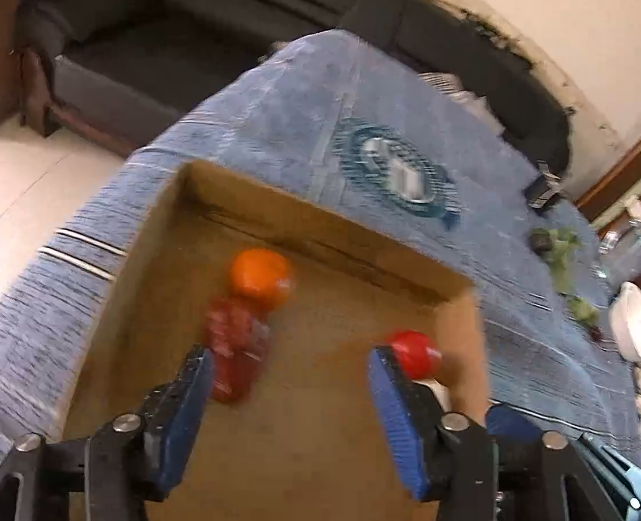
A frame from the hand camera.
What depth does the camera see point (554, 125) at (cm)?
110.4 cm.
How much extra distance from the camera does point (555, 114) have compared with point (204, 221) (cm)?
90.1 cm.
Which is nearest the camera out of point (252, 45) and point (390, 214)?
Point (390, 214).
